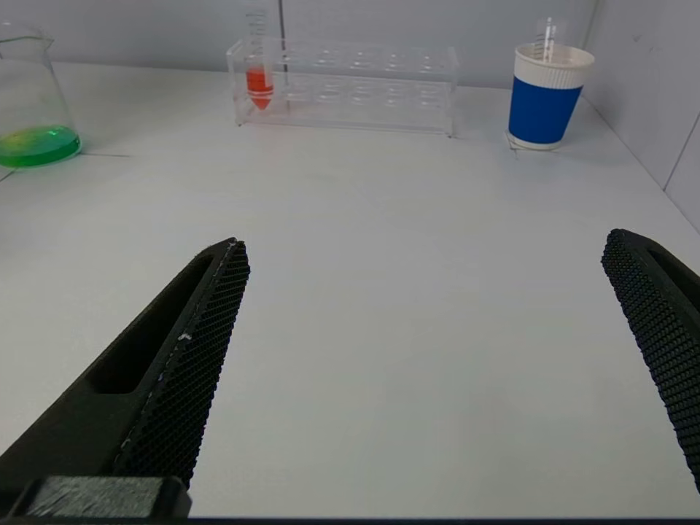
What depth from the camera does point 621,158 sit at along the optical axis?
1.571 ft

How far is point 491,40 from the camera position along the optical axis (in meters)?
0.625

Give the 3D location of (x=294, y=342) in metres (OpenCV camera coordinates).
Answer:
(-0.032, 0.047, 0.282)

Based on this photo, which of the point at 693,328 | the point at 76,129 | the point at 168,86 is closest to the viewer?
the point at 693,328

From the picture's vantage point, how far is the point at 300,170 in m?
0.448

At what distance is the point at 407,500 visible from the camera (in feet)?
0.679

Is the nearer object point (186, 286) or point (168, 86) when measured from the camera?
point (186, 286)

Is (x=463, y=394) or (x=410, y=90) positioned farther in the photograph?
(x=410, y=90)

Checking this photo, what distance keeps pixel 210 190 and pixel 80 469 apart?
371mm

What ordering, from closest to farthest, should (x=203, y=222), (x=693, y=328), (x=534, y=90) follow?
(x=693, y=328) → (x=203, y=222) → (x=534, y=90)

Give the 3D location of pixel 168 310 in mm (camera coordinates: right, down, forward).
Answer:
(-37, 10, 100)

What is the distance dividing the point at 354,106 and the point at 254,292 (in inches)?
11.72

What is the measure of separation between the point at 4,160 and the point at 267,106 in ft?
0.803

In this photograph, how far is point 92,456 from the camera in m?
0.069

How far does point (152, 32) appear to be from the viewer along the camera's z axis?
2.181 feet

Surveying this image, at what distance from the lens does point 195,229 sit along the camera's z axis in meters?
0.372

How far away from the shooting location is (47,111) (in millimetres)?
437

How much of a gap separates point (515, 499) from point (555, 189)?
0.302 meters

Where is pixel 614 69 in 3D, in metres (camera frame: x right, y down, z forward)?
(0.313, -0.229, 0.538)

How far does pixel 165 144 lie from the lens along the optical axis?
490mm

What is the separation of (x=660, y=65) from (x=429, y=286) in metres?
0.351

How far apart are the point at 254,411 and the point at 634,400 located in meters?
0.204

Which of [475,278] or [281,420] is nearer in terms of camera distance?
[281,420]
